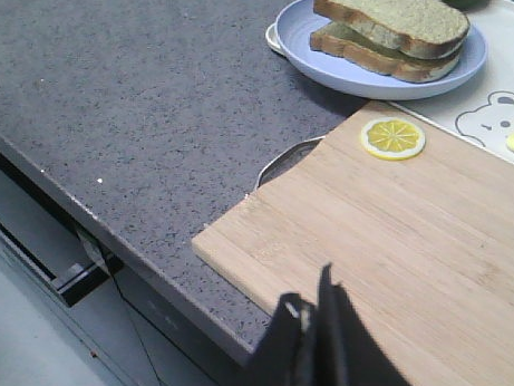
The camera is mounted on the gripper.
**Question:** Horizontally in the photo, is the path from the lemon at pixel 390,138 to the cutting board at pixel 512,296 to the right or to the left?
**Answer:** right

**Question:** Across the image, toward the cutting board at pixel 512,296, which way does the bread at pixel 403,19 need to go? Left or right?
**Answer:** right

**Question:** For the bread to reach the cutting board at pixel 512,296, which vertical direction in the image does it need to move?
**Answer:** down

**Question:** As the frame is displayed, does the bread sit down or up from the lemon?
**Answer:** up

